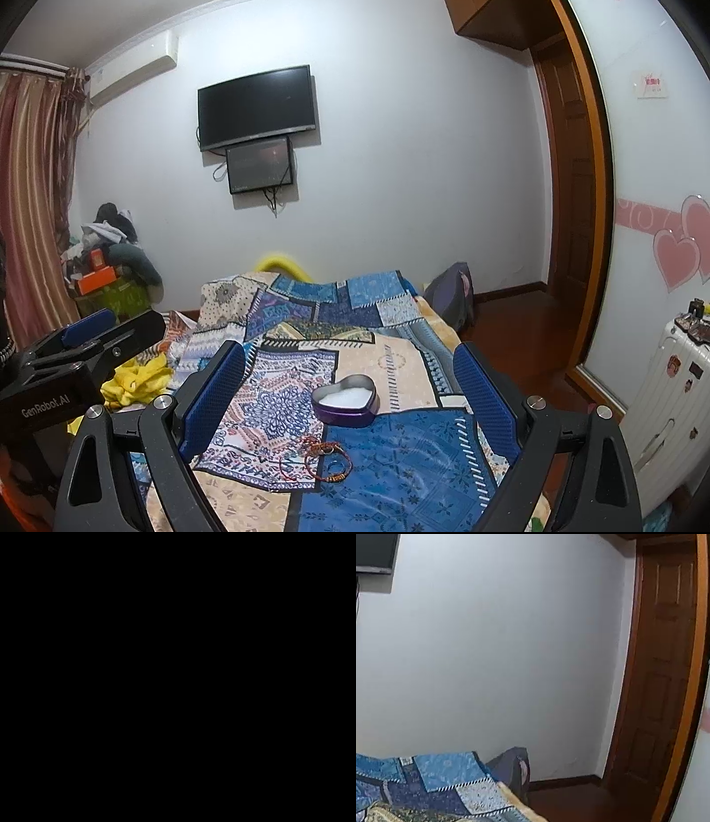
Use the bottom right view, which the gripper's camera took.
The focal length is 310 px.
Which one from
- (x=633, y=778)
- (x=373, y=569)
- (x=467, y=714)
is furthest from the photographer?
(x=633, y=778)

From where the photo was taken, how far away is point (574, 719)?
2163 millimetres

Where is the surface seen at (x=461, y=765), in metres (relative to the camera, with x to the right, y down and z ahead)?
(-0.222, 0.272, 0.913)

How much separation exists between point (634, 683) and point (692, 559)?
102.6 cm

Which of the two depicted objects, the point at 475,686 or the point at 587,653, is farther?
the point at 587,653

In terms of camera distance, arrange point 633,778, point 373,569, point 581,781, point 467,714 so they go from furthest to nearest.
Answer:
point 581,781 → point 633,778 → point 467,714 → point 373,569

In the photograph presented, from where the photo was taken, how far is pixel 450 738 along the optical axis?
1650 millimetres

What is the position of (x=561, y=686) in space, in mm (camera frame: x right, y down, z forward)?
(190, 55, 2054)

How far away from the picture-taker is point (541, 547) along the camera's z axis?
1845mm

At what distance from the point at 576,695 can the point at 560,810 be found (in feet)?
2.592

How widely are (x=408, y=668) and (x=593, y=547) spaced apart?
1.532 meters

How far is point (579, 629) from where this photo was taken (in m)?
2.083

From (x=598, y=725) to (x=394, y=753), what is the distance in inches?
59.47

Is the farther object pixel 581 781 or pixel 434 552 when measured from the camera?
pixel 581 781

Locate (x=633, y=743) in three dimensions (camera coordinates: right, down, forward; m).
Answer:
(0.740, 0.442, 2.135)

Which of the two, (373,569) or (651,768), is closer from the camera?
(373,569)

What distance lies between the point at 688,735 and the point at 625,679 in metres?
1.129

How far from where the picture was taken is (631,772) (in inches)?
82.62

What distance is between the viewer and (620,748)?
2.227 meters

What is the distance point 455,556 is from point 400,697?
81.9 cm

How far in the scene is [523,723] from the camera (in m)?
1.916

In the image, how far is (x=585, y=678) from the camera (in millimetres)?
2165

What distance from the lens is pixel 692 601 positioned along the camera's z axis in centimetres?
182.2
